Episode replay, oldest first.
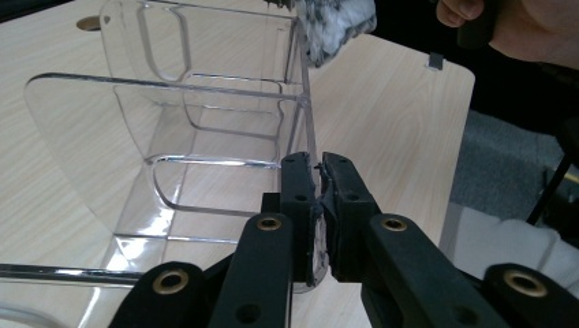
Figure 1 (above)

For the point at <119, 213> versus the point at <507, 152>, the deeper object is the point at <507, 152>.
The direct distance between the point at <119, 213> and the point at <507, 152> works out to 150 cm.
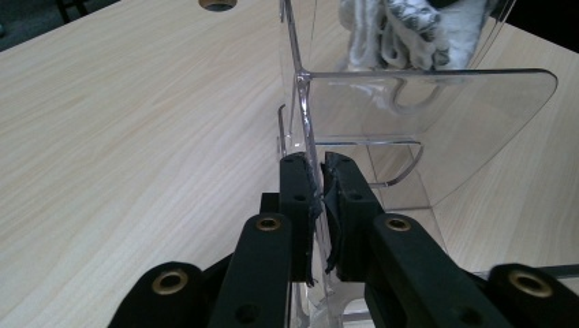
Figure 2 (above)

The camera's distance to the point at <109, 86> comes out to 29 cm.
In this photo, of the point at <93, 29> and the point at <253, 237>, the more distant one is the point at <93, 29>.
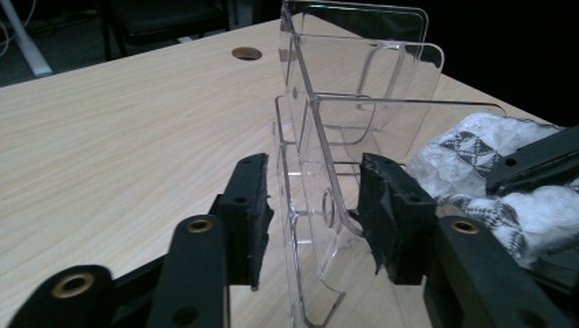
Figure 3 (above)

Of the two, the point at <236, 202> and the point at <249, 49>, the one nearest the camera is the point at <236, 202>.
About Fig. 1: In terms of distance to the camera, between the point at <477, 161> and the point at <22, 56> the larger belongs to the point at <477, 161>.
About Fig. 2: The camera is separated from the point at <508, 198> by 26 cm.
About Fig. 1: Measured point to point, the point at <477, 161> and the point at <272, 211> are 138 cm apart.
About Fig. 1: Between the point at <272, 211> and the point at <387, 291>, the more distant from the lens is the point at <272, 211>.
